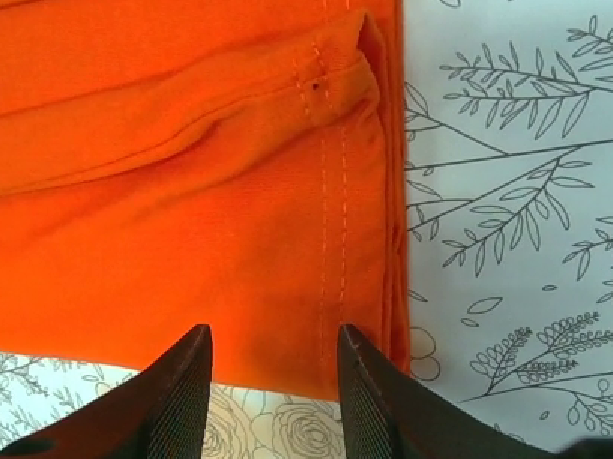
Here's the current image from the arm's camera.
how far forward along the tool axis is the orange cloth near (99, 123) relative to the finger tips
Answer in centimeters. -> ~6.3 centimeters
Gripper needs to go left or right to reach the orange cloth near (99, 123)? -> Left
